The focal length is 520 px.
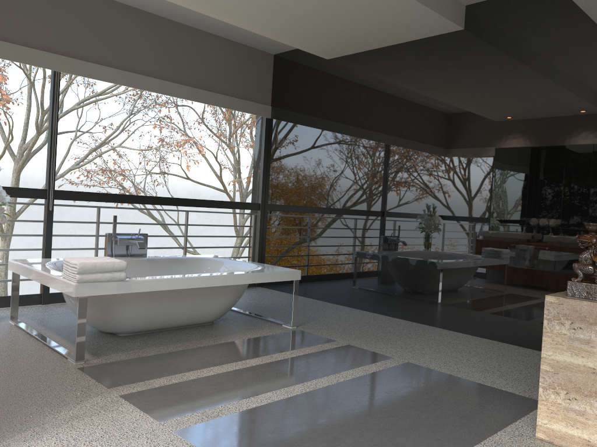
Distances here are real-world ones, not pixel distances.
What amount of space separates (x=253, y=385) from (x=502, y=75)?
3.35 m

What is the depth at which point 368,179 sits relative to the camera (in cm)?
549

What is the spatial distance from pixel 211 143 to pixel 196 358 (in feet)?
16.7

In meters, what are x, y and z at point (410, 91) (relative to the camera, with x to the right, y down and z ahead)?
(1.12, -1.27, 5.15)

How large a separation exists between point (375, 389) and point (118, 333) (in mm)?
1997

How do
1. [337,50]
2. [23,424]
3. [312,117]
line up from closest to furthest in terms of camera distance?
[23,424], [337,50], [312,117]

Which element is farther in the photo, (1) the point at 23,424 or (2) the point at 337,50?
(2) the point at 337,50

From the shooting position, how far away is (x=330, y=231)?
5.85 metres

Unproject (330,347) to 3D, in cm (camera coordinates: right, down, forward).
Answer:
(24, 98, 392)

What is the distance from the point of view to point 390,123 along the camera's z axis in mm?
5310

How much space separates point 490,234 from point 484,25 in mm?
1872

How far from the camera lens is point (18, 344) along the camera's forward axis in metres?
3.52

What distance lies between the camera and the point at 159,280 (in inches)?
140

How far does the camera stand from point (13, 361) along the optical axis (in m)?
3.18

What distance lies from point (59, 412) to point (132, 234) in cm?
250

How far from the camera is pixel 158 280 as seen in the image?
354cm

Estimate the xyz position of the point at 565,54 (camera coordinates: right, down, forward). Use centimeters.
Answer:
(213, -131, 413)

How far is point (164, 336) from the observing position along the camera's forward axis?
3.98 meters

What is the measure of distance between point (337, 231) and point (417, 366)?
2415 mm

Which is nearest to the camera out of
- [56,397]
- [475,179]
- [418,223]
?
[56,397]

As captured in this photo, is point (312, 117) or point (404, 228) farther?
point (312, 117)

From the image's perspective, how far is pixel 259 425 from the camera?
246 cm

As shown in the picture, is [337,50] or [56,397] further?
[337,50]
